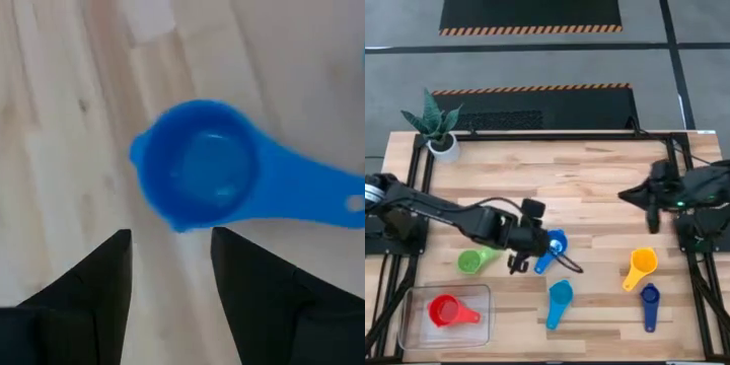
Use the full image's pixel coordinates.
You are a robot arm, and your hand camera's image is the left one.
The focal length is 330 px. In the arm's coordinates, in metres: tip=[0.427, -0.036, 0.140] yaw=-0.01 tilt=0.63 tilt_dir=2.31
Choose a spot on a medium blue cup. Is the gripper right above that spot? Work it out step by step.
Medium blue cup: at (203, 181)
Where the gripper would land: (242, 229)
Error right in the picture ≈ -0.025 m
Error up in the picture ≈ 0.035 m
Picture right, in the arm's axes = (cos(yaw), sin(yaw)) = (cos(-0.01), sin(-0.01)) = (1.000, -0.010)
Picture up, in the arm's axes = (-sin(yaw), cos(yaw)) = (0.010, 1.000)
Move = error right × picture right + error up × picture up = -0.025 × (1.000, -0.010) + 0.035 × (0.010, 1.000) = (-0.025, 0.035) m
Target = tip + move = (0.427, -0.036) + (-0.025, 0.035) = (0.402, -0.001) m
Distance to move = √((-0.025)² + 0.035²) = 0.043 m
Lined up (within 0.02 m)? 0.043 ≥ 0.02, so no
